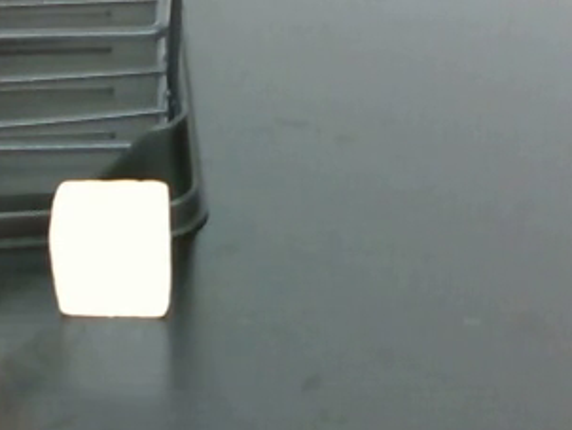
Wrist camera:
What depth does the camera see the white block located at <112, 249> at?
36.9 cm.
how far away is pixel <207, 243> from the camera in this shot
41.7 cm.
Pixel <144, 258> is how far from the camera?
37.3 cm.
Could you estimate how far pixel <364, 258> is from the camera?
41.6 cm.
